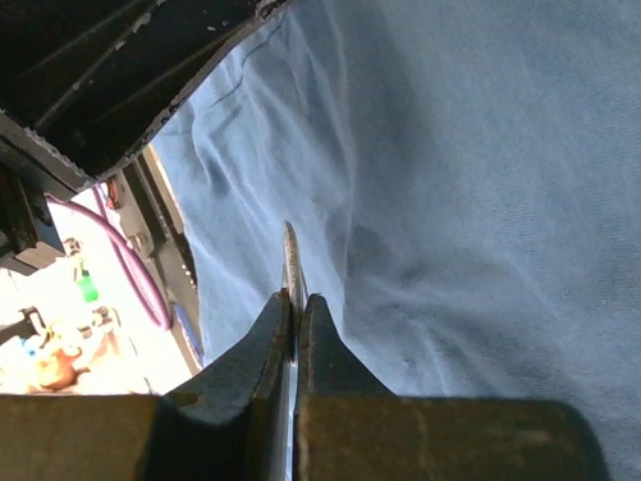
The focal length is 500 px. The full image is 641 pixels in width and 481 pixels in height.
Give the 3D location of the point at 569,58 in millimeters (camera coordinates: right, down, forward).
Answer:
(44, -32, 88)

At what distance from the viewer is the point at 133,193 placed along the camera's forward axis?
35.8cm

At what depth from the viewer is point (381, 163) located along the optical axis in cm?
13.6

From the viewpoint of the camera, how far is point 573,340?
0.108m

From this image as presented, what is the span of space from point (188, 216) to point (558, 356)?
0.620 ft

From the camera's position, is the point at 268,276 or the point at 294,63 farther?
the point at 268,276

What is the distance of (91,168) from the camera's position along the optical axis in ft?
0.405

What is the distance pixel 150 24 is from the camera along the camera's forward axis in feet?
0.384

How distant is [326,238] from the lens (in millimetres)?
175

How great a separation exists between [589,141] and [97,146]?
111 millimetres

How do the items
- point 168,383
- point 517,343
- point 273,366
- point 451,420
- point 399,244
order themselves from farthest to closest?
point 168,383, point 399,244, point 517,343, point 273,366, point 451,420

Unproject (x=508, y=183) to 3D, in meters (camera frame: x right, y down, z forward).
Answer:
(0.040, -0.012, 0.107)

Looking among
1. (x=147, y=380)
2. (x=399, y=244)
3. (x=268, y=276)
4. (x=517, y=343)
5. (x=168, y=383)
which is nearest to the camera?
(x=517, y=343)

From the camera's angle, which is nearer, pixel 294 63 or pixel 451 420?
pixel 451 420

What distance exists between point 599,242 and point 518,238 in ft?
0.058

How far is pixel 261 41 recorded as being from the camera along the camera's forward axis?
15.8 centimetres

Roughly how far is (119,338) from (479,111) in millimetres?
811

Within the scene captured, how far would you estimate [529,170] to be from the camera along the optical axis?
0.102 metres

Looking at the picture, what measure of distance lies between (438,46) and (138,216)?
0.304m

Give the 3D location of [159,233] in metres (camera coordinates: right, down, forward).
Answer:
(-0.116, -0.005, 0.361)

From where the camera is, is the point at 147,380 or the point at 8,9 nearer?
the point at 8,9

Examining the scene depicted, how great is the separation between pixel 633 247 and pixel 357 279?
0.289 ft

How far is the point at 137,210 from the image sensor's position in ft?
1.192
